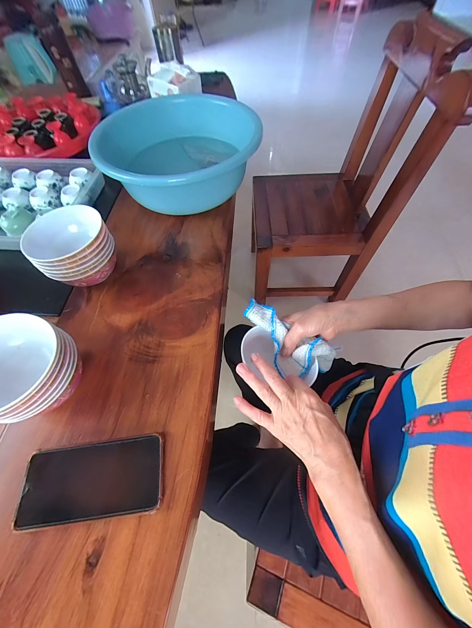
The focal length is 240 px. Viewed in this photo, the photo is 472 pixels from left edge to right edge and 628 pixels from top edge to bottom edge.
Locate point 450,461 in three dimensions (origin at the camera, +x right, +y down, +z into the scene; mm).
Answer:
(164, 112, 184)

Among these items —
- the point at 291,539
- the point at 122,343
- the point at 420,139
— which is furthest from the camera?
the point at 420,139

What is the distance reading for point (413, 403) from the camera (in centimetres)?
26.2

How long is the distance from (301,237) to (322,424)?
0.710 meters

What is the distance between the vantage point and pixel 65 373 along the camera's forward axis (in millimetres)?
278

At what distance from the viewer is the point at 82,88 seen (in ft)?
2.664

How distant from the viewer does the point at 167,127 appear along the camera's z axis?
554mm

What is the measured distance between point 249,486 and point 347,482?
0.873 ft

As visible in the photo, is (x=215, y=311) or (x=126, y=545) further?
(x=215, y=311)

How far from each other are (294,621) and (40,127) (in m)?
1.252

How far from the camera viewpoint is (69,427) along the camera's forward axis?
0.305 meters

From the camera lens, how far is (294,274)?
127.0 cm

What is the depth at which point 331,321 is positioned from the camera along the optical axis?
0.355 meters

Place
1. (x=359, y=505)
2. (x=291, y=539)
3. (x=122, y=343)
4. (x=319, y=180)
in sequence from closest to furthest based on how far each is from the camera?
(x=359, y=505), (x=122, y=343), (x=291, y=539), (x=319, y=180)

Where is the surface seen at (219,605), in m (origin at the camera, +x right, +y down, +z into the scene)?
(-0.048, 0.855, 0.704)

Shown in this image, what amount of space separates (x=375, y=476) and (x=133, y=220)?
21.97 inches

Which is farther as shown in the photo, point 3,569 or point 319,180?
point 319,180

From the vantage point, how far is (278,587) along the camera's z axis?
43.2 centimetres

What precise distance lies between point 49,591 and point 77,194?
1.988 ft

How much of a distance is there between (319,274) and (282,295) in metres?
0.280

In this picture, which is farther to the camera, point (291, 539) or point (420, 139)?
point (420, 139)

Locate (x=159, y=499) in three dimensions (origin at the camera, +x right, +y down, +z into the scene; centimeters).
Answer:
(-8.2, 19.9, 25.9)

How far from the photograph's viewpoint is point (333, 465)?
255 mm
